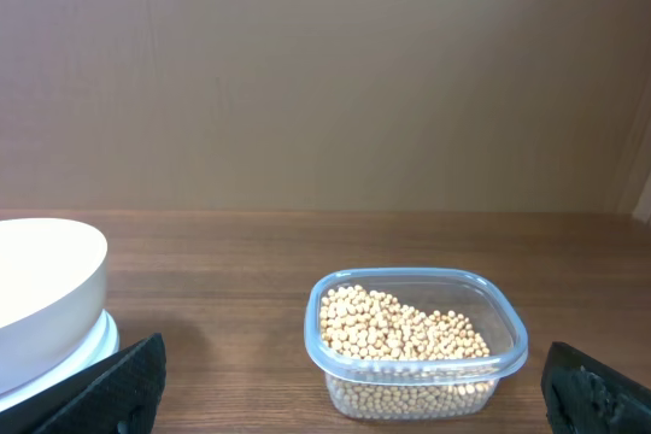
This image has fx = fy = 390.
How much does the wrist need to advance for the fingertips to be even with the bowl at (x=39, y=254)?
22.1 cm
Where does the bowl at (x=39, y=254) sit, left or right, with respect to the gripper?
Left
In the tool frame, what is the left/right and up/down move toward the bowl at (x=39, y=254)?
Left 27.9 cm / down 10.0 cm
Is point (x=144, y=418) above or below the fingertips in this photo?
Below
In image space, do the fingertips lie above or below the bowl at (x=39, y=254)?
Below
